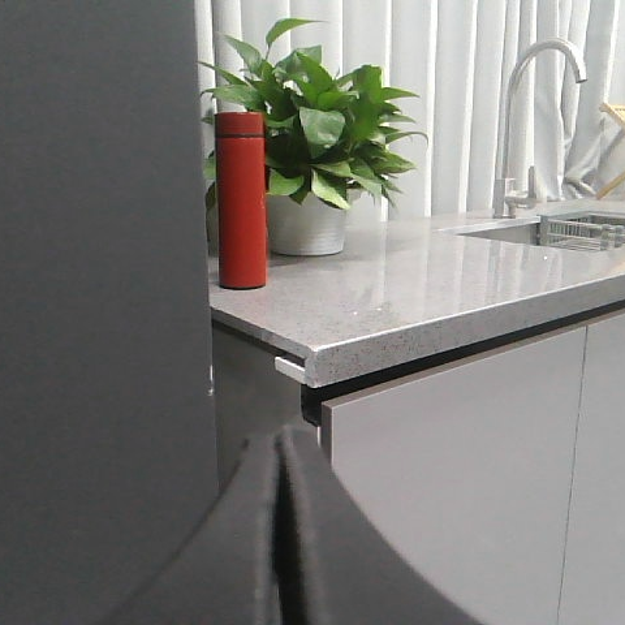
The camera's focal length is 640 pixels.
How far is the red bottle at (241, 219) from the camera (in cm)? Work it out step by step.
Real size ~ 24.5 cm
Edge pixels: (239, 112), (243, 287)
Apparent size = sqrt((243 - 239)**2 + (287 - 112)**2) = 175 px
Depth = focal length * real size / apparent size = 640 * 24.5 / 175 = 89.6 cm
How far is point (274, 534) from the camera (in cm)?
8.3
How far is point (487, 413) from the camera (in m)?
0.86
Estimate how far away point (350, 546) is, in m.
0.08
